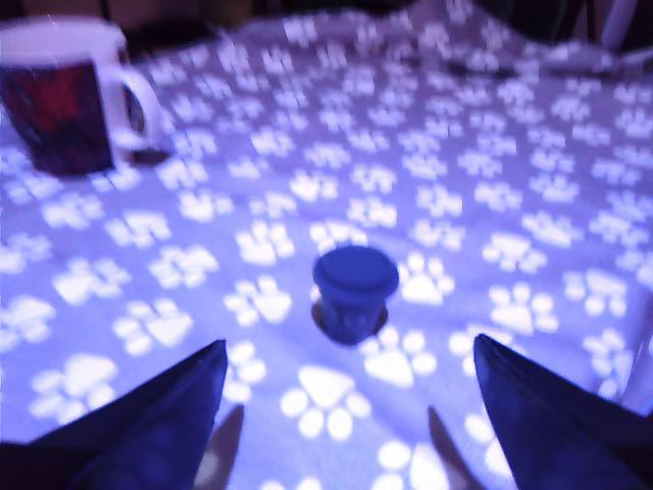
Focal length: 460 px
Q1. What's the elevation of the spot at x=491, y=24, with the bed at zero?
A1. 1.4 in

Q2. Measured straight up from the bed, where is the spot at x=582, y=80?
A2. 0.6 in

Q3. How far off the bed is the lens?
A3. 6.5 in

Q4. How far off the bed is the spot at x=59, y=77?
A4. 2.6 in

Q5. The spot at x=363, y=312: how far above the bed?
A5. 1.0 in

